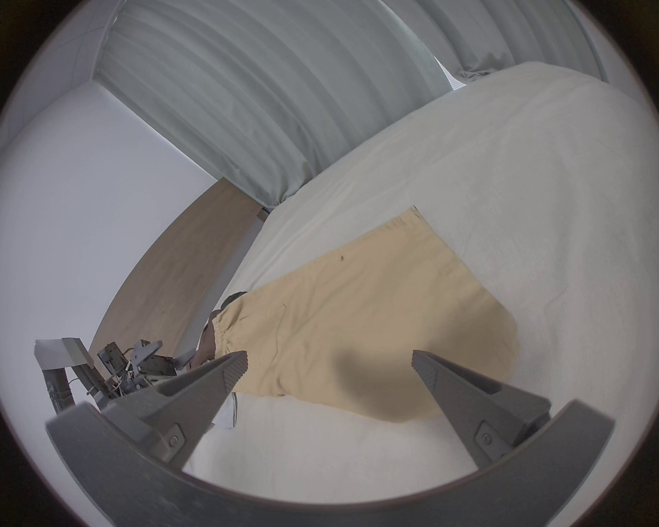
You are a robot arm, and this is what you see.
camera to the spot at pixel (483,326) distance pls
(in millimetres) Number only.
111

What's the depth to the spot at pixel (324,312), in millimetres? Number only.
227

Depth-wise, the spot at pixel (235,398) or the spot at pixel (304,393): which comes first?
spot at pixel (304,393)

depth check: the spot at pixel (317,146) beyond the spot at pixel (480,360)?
Yes

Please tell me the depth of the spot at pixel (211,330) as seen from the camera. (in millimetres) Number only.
472

